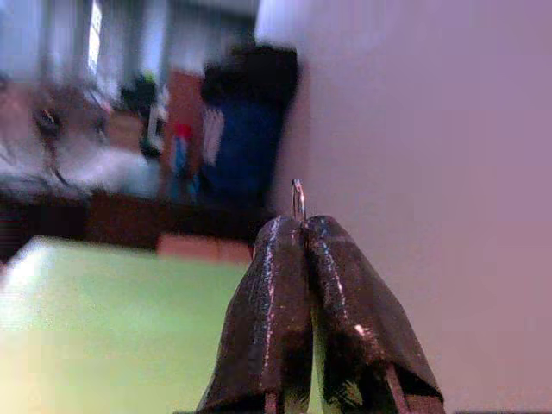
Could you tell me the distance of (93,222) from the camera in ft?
2.996

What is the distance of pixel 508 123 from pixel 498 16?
12.7 centimetres

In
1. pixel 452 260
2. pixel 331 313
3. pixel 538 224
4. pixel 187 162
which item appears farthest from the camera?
pixel 187 162

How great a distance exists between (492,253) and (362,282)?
31.8cm

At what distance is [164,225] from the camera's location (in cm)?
94.4

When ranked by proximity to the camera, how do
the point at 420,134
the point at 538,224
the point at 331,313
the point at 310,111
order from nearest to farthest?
the point at 331,313 < the point at 538,224 < the point at 420,134 < the point at 310,111

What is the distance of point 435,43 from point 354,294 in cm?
50.2

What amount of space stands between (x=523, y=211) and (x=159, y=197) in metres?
0.819

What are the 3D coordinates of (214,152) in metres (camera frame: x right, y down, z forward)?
(-0.207, -0.175, 1.155)

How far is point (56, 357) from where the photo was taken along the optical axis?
0.355m

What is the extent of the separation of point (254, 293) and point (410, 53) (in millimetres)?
548

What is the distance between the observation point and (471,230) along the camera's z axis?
35.3cm

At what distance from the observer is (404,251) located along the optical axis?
17.66 inches

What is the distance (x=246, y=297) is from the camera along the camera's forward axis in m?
0.065

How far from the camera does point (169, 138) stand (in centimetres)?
124.6

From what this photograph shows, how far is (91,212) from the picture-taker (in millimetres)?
905

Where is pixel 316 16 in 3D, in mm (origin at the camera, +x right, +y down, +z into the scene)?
(114, -545, 1002)

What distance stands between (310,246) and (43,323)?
435mm

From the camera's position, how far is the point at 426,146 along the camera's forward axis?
444 millimetres

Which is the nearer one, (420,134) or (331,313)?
(331,313)

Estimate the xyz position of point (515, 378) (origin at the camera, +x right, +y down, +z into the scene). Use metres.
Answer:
(0.194, 0.141, 0.284)

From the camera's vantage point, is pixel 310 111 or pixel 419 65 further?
pixel 310 111

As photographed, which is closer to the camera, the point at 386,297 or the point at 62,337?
the point at 386,297
